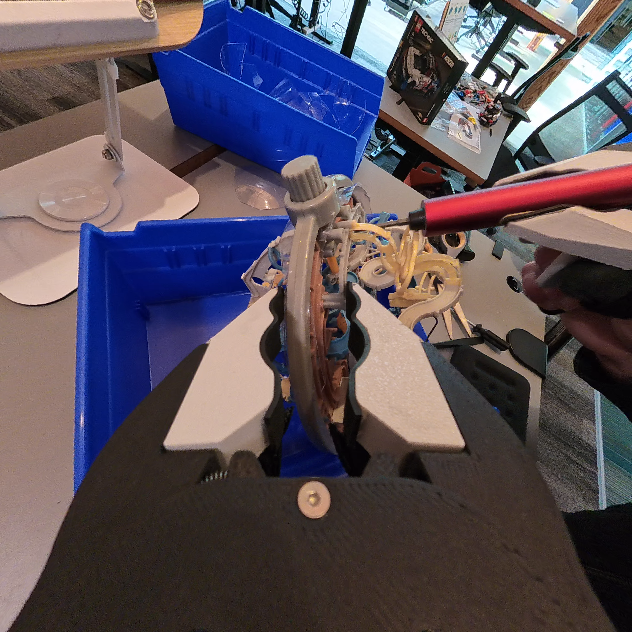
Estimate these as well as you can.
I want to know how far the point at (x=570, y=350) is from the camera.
Maybe 1.908 metres.
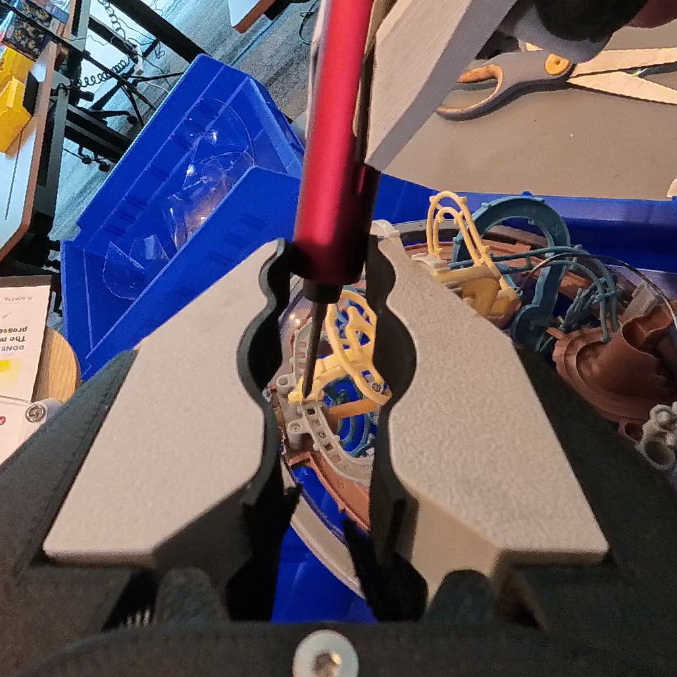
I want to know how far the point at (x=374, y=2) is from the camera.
Maybe 0.109 metres.
